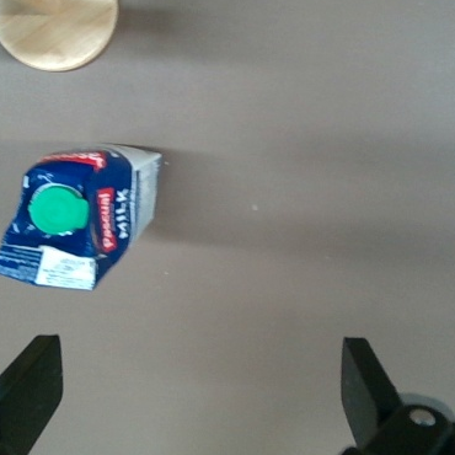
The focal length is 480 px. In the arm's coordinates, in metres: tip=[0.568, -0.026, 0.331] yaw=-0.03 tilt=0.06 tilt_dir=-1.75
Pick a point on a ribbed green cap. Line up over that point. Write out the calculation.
Ribbed green cap: at (59, 208)
Going straight down, the gripper lands at: (224, 197)
Gap right in the image ≈ -0.100 m
Gap up in the image ≈ 0.030 m, after correcting for the viewing angle (in raw pixels, the point is below the landing spot)
Image right, in the arm's axes = (cos(yaw), sin(yaw)) = (cos(-0.03), sin(-0.03)) = (1.000, -0.030)
Image up, in the arm's axes = (-sin(yaw), cos(yaw)) = (0.030, 1.000)
Move = gap right × image right + gap up × image up = -0.100 × (1.000, -0.030) + 0.030 × (0.030, 1.000) = (-0.099, 0.033) m
New position = tip + move = (0.568, -0.026) + (-0.099, 0.033) = (0.469, 0.007) m
Distance to move = √((-0.099)² + 0.033²) = 0.104 m
Lined up already (within 0.02 m)? 0.104 ≥ 0.02, so no
